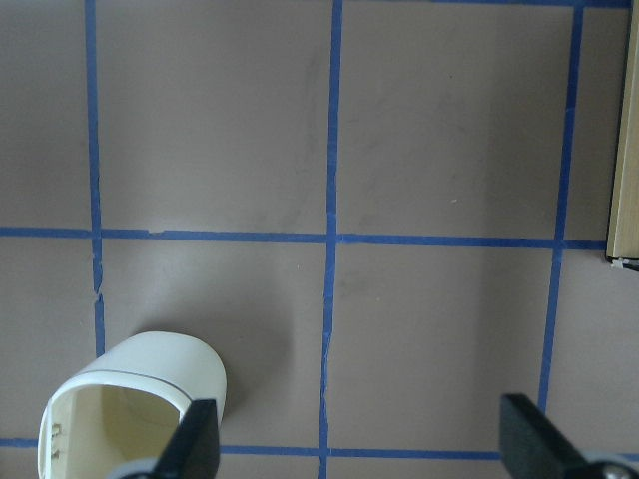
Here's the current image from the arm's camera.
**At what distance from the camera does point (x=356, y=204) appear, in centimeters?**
Approximately 47.4cm.

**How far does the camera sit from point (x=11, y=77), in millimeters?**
The depth is 453mm.

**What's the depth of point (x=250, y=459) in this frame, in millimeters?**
Its depth is about 513mm.

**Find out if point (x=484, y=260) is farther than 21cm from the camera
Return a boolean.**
true

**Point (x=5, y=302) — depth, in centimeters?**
Roughly 48.8cm.

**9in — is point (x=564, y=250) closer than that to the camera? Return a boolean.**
false

